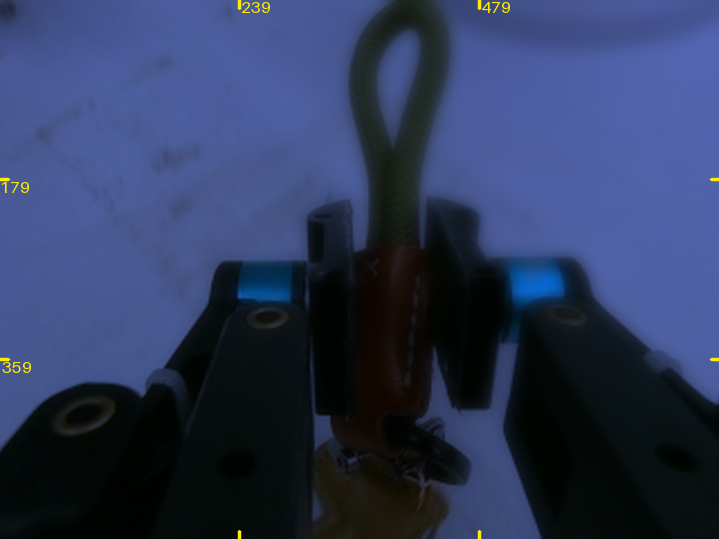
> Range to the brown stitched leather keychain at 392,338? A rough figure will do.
10 cm
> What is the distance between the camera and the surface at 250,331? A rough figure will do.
7 cm
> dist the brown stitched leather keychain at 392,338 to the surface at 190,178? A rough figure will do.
14 cm
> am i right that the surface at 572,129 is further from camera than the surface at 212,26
No
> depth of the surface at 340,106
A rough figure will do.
21 cm
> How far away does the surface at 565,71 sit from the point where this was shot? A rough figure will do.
21 cm
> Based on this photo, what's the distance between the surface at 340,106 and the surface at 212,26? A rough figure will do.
11 cm
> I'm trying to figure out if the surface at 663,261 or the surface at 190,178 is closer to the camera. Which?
The surface at 663,261
